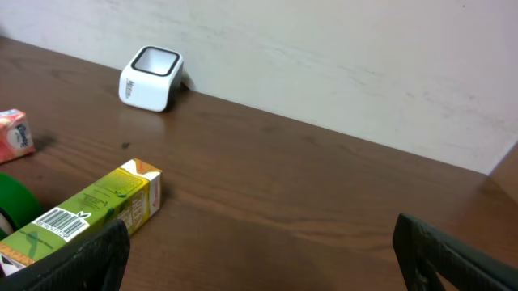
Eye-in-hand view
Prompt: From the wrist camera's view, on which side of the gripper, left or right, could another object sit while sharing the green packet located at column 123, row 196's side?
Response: Left

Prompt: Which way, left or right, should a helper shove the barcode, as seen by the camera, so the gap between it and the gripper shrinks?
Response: Right

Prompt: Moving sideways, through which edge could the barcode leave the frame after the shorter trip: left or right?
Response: Left

